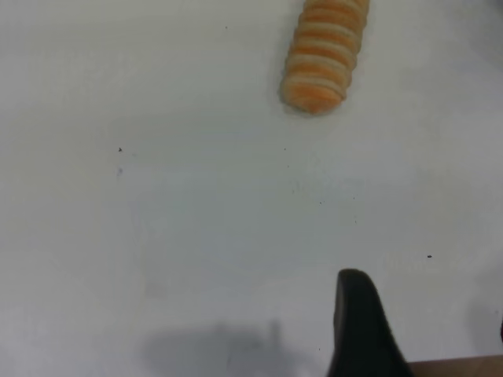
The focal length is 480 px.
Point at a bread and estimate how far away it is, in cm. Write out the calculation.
Position in the image: (323, 55)
Edges: (291, 44), (356, 61)
Apparent size = √((356 − 291)² + (61 − 44)²) = 67 px
Real size ≈ 6.4 cm
Distance = focal length × real size / apparent size = 480 × 6.4 / 67 = 45.9 cm
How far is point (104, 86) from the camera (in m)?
0.468
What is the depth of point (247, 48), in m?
0.486
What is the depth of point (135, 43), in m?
0.482
